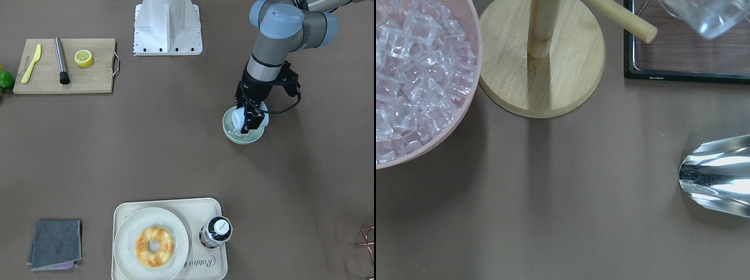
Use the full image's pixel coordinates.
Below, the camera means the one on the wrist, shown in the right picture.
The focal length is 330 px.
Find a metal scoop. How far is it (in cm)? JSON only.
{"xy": [721, 175], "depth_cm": 35.2}
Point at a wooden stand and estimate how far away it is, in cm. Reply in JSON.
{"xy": [540, 57], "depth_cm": 35.8}
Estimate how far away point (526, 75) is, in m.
0.36
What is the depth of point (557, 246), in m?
0.35
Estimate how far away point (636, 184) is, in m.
0.37
